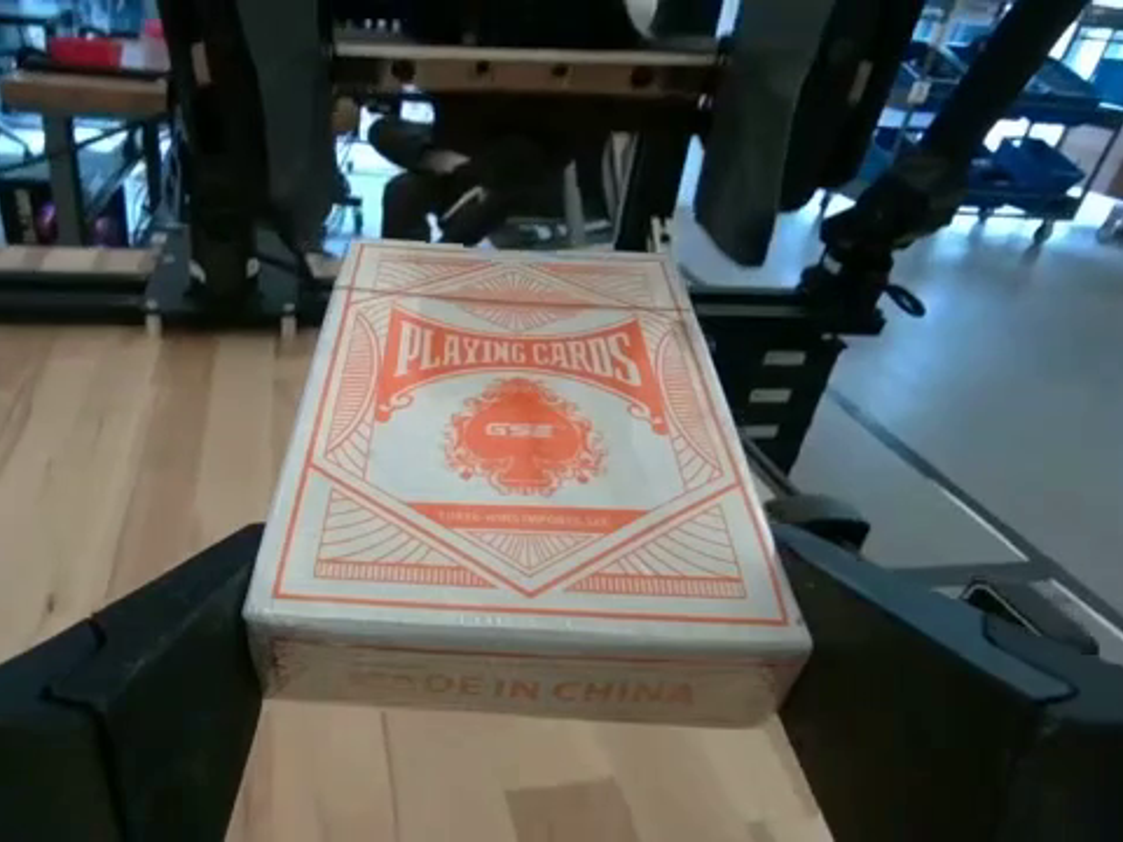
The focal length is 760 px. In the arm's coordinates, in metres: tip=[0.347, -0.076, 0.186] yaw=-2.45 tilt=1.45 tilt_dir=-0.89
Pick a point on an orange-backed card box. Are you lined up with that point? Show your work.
Orange-backed card box: pixel (520, 560)
Where the gripper would land if lowered straight down: (519, 560)
Offset right in the image ≈ -0.002 m
Offset up in the image ≈ -0.014 m
Image right, in the arm's axes = (cos(yaw), sin(yaw)) = (cos(-2.45), sin(-2.45)) = (-0.770, -0.638)
Image up, in the arm's axes = (-sin(yaw), cos(yaw)) = (0.638, -0.770)
Move = offset right × image right + offset up × image up = -0.002 × (-0.770, -0.638) + (-0.014) × (0.638, -0.770) = (-0.007, 0.012) m
Goal = tip + move = (0.347, -0.076) + (-0.007, 0.012) = (0.340, -0.064) m
Distance to move = √((-0.007)² + 0.012²) = 0.014 m
Lined up (within 0.02 m)? 0.014 < 0.02, so yes
